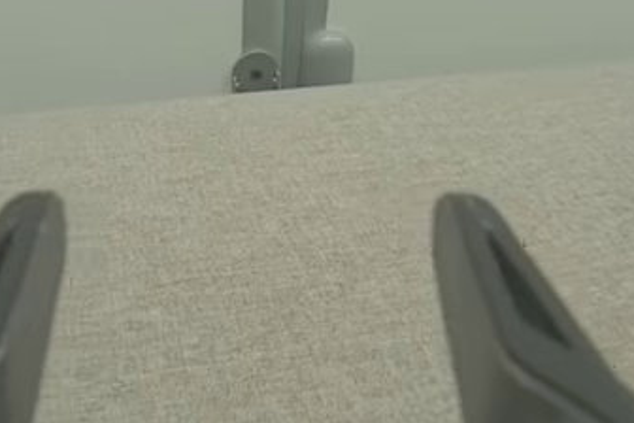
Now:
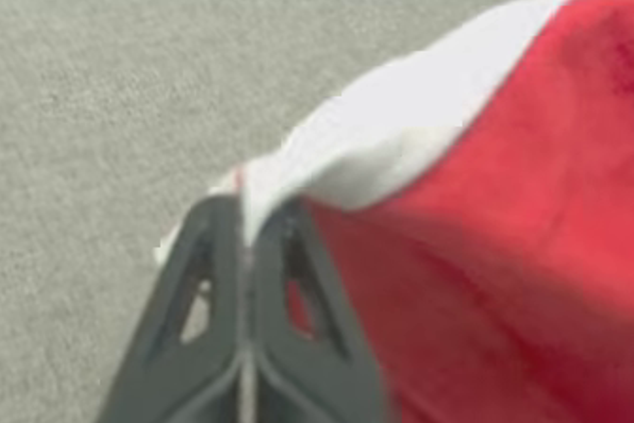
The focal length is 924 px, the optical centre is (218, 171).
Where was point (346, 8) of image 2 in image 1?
out of view
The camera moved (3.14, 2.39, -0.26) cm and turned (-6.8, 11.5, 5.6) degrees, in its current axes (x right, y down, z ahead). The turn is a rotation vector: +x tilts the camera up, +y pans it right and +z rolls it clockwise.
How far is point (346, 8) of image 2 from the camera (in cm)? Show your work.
Same point in image 1: out of view, so can't triangulate
Depth ≈ 32.2 cm
